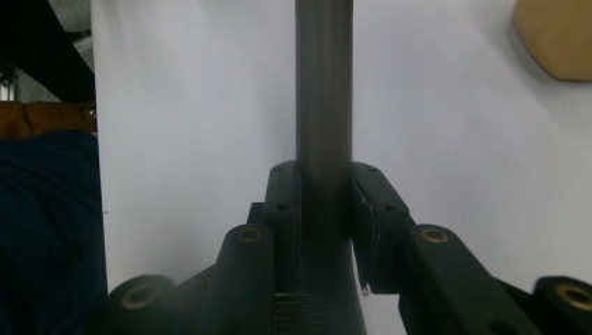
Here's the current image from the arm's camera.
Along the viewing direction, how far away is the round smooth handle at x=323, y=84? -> 0.077 m
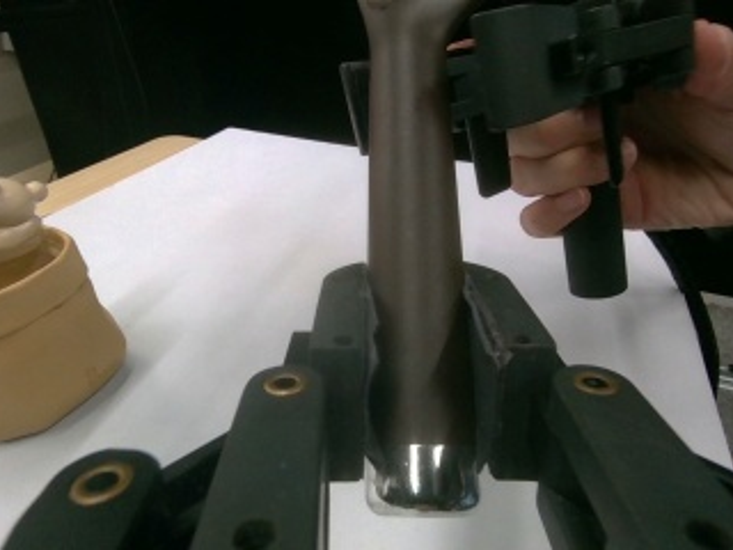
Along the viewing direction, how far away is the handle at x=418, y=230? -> 0.085 m
